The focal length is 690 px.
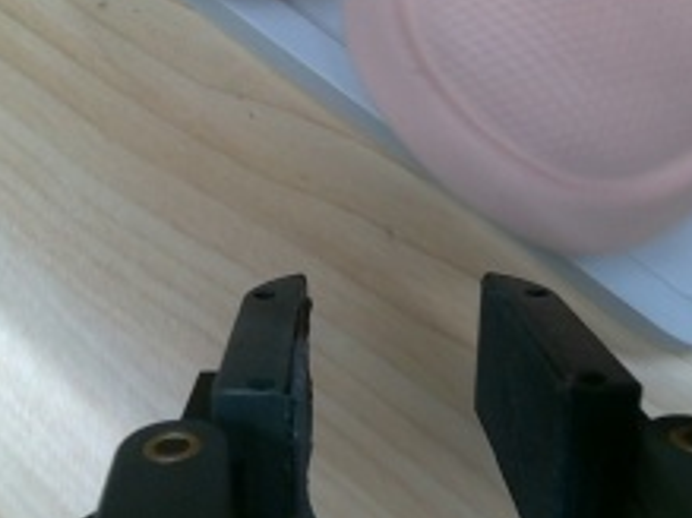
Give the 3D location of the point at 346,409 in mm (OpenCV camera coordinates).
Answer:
(0, 34, 153)

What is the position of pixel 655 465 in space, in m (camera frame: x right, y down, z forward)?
(0.030, 0.020, 0.067)

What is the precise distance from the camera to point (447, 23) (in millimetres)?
122

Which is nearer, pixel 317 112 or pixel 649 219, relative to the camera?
pixel 649 219

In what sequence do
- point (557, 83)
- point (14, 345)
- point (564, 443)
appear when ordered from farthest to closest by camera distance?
point (14, 345) > point (557, 83) > point (564, 443)

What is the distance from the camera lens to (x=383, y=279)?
15.8 cm

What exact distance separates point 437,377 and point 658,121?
0.070 m

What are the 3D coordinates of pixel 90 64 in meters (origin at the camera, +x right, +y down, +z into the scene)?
(-0.061, -0.046, 0.163)

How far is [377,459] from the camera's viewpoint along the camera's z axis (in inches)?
5.97

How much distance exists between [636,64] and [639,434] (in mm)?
75

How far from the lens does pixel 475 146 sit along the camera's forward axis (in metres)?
0.122

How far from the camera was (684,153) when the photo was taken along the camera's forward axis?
0.123 metres

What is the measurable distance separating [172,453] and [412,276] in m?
0.098

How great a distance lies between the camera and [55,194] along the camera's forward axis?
0.157 m

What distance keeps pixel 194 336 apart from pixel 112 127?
0.173 feet

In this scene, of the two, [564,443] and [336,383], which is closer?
[564,443]

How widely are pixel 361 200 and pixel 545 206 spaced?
5.2 centimetres

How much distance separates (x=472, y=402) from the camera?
155 mm

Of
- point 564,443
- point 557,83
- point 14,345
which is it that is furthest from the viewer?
point 14,345

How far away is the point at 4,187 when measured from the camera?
6.18 inches

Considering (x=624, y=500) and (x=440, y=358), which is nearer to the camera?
(x=624, y=500)

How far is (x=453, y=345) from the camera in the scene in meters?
0.156

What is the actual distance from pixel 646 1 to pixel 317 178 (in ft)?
0.248
